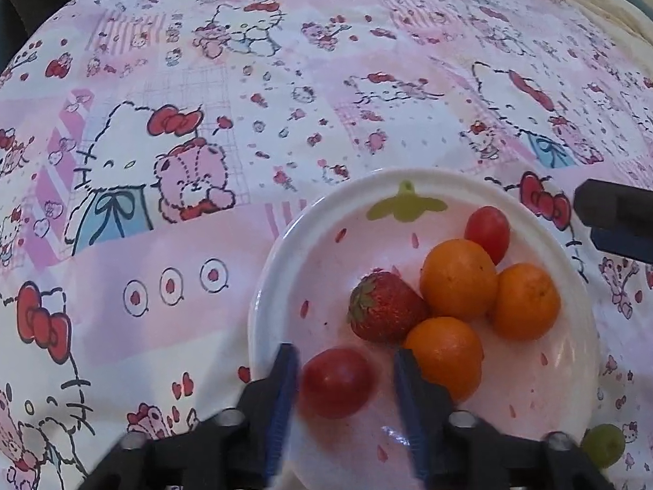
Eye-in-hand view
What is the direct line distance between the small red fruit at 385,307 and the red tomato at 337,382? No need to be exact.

about 5 centimetres

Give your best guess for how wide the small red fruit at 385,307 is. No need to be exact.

about 3 centimetres

